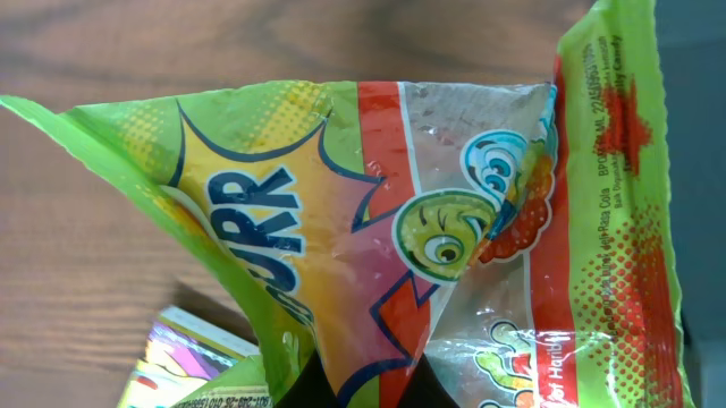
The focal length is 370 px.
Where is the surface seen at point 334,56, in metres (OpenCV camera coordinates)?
(-0.022, -0.102, 0.253)

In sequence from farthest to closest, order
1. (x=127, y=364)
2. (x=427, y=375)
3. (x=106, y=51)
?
(x=127, y=364), (x=106, y=51), (x=427, y=375)

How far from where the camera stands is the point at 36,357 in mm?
298

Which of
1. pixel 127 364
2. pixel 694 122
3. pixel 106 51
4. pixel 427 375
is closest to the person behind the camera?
pixel 427 375

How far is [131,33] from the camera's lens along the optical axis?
0.26 meters

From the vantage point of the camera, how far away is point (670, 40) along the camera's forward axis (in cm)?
23.4

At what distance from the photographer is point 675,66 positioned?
0.750 ft

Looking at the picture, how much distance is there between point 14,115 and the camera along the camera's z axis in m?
0.28

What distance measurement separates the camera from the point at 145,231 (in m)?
0.28

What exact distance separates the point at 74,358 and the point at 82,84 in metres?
0.22

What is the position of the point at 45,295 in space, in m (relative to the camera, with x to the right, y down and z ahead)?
(-0.255, 0.072, 0.291)

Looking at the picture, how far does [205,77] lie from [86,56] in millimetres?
92

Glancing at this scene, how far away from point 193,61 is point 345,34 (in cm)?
11.0

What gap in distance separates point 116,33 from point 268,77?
117 millimetres

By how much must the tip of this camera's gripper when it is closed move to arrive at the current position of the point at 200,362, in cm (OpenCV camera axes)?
(-11.3, 7.5, 15.7)

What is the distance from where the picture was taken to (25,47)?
0.27 metres

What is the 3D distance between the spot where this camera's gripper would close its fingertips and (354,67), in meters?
0.20

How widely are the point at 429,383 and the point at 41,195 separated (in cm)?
34.3

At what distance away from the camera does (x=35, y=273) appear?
0.29 meters

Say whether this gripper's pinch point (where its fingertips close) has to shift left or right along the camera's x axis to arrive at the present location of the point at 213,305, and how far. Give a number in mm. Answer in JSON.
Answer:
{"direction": "left", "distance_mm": 115}

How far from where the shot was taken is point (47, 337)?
295 millimetres

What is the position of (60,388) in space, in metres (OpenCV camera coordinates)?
(-0.251, 0.151, 0.300)

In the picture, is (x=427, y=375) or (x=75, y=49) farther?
(x=75, y=49)

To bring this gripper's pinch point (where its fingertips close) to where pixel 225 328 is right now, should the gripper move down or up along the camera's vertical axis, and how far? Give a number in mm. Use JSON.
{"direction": "down", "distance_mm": 61}

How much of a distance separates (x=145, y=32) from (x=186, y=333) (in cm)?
21.6

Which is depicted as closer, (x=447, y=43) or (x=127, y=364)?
(x=447, y=43)

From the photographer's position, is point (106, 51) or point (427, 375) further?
point (106, 51)
